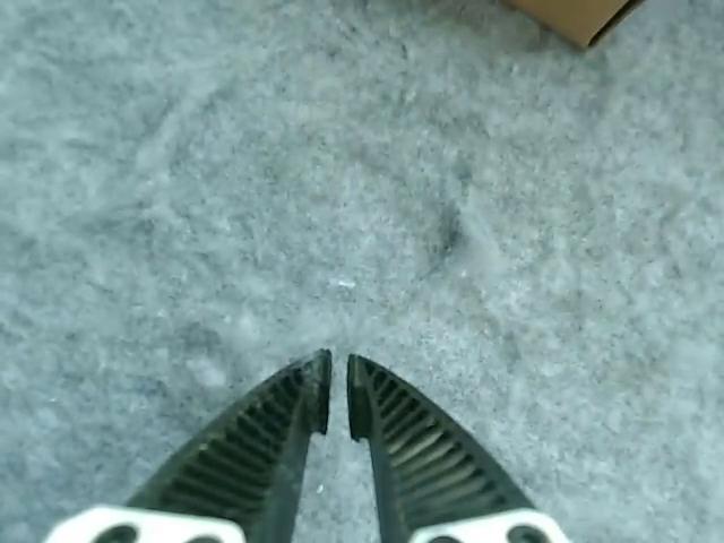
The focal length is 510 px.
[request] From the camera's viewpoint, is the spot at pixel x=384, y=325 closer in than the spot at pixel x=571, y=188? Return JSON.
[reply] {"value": true}
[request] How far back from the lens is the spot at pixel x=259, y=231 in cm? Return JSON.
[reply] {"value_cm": 14.8}
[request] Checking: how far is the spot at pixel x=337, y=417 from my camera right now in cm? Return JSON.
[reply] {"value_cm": 14.0}
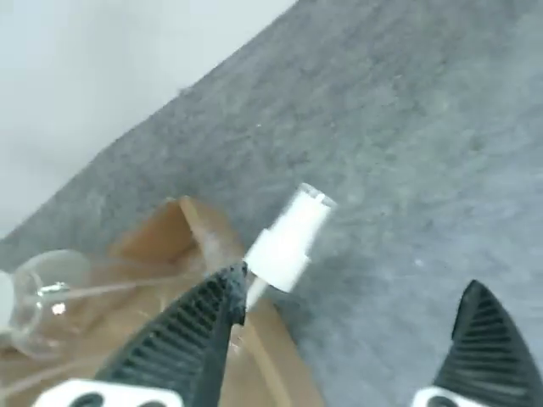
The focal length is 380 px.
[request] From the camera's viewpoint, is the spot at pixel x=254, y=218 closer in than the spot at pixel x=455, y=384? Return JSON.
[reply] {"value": false}
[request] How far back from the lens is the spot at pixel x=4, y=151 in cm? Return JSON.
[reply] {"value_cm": 24.4}
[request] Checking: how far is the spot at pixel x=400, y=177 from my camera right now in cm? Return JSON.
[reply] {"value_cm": 18.7}
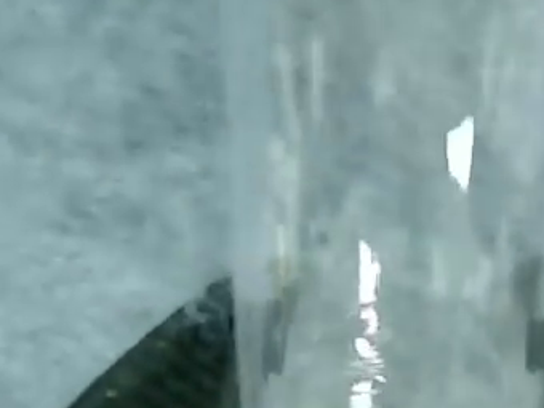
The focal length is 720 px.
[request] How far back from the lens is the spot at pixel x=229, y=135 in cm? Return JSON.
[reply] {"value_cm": 11.2}
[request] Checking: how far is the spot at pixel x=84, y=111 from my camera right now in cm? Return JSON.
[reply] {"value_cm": 11.4}
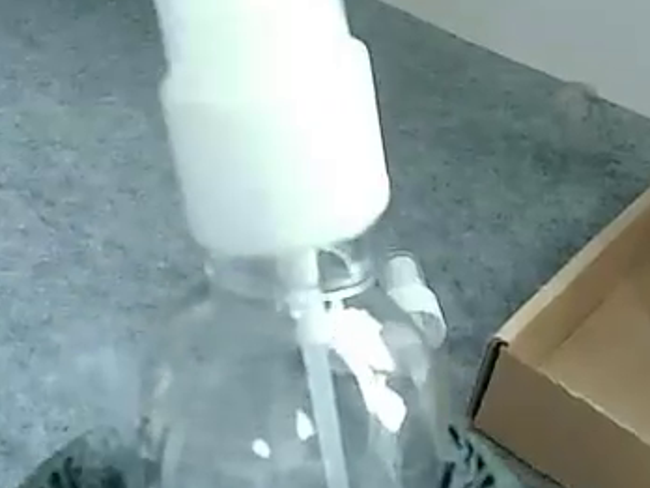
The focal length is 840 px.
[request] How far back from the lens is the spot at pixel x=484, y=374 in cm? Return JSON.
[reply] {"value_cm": 27.3}
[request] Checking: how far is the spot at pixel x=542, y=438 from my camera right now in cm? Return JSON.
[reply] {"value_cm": 26.5}
